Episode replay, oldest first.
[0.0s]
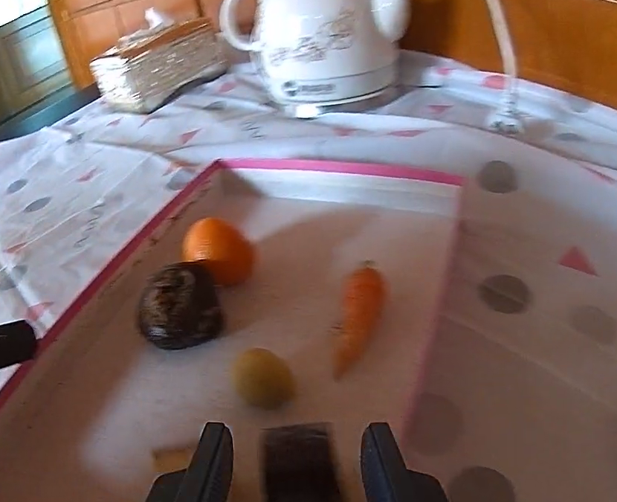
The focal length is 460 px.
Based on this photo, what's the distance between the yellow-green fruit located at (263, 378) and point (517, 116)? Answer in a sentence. It's about 31.7 centimeters.
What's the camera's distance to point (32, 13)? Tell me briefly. About 309.7 centimeters.
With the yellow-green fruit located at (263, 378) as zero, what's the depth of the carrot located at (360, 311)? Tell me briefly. Around 3.1 centimeters deeper.
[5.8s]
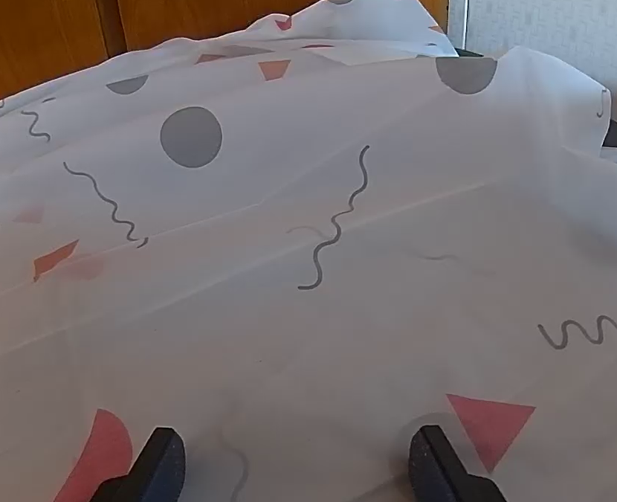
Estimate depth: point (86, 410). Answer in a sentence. It's about 12.6 centimeters away.
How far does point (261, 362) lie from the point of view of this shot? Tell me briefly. Estimated at 13.9 centimeters.
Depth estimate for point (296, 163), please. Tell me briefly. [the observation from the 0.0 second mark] Around 31.9 centimeters.
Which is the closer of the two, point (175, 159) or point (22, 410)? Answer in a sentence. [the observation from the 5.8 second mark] Point (22, 410) is closer.
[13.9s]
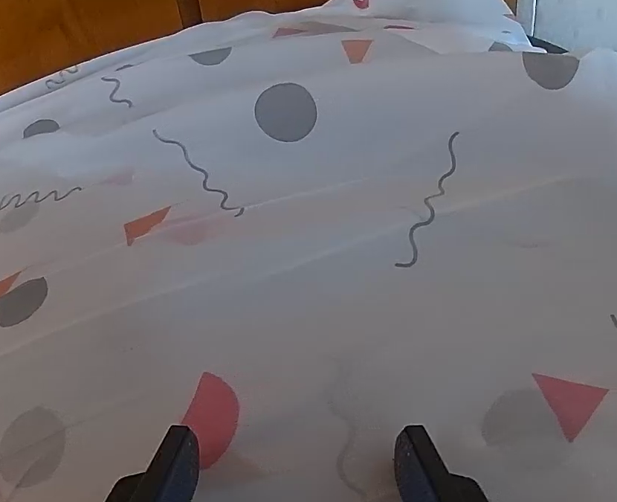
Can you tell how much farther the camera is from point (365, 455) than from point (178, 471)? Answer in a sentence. That's about 2.5 centimeters.
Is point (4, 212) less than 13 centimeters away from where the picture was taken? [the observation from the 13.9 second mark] no
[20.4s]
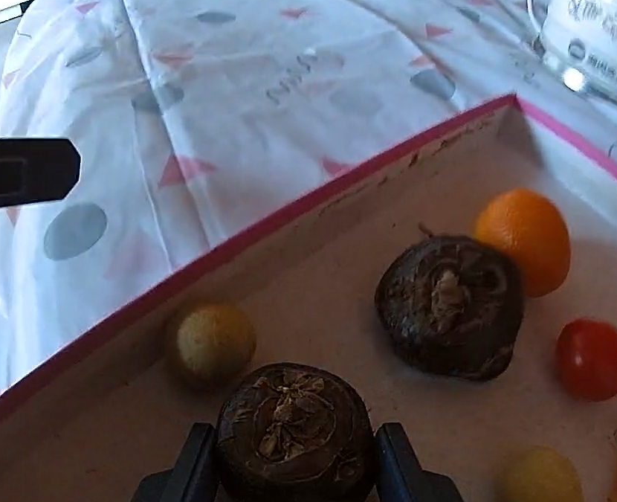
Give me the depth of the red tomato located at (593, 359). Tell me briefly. About 12.7 centimeters.
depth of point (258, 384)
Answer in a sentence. It's about 11.1 centimeters away.
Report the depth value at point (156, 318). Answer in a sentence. I'd say 12.4 centimeters.
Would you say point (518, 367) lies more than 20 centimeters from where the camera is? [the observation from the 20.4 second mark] no
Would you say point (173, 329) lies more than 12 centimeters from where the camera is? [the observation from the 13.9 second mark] yes
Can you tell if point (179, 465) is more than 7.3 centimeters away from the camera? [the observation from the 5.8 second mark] yes
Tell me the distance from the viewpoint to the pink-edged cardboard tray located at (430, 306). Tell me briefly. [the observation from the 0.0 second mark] 22.9 centimeters from the camera.
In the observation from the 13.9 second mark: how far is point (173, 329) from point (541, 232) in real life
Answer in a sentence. The distance is about 15.4 centimeters.
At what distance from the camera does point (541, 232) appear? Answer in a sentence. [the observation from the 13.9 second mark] The depth is 17.8 centimeters.
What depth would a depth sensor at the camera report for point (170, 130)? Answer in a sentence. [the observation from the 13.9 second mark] Its depth is about 23.3 centimeters.
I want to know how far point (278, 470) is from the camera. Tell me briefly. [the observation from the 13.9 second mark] 11.6 centimeters.
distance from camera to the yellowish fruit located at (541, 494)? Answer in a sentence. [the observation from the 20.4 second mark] Its depth is about 9.9 centimeters.
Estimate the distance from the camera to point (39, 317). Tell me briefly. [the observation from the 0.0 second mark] About 26.8 centimeters.
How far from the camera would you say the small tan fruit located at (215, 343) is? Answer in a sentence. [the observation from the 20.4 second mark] It's roughly 11.8 centimeters from the lens.
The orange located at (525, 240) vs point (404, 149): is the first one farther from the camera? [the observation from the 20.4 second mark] no
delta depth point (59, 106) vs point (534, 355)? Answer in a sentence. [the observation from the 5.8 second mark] My estimate is 13.2 centimeters.
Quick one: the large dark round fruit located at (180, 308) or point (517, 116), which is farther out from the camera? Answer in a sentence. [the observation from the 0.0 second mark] Point (517, 116) is more distant.
